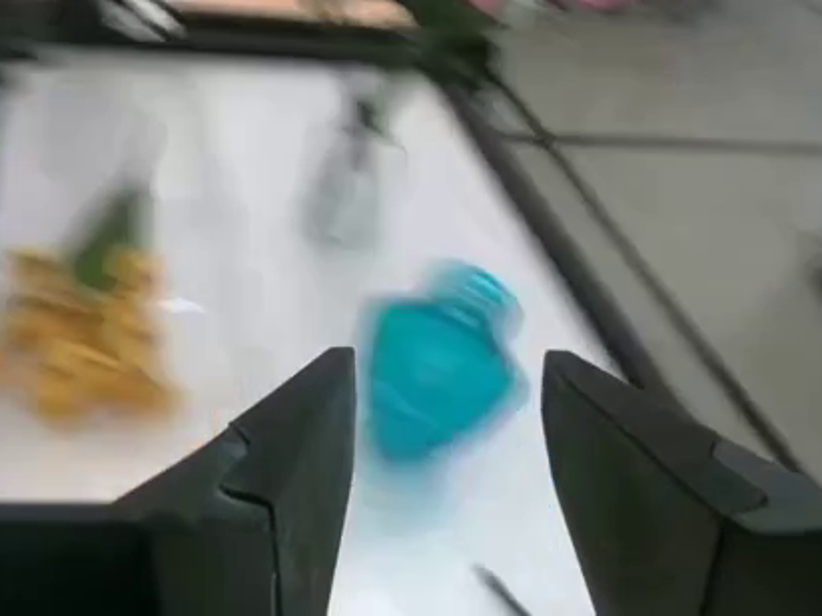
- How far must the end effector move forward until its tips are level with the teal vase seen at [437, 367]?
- approx. 180 mm
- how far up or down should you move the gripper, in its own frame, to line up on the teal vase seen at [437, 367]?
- down 104 mm
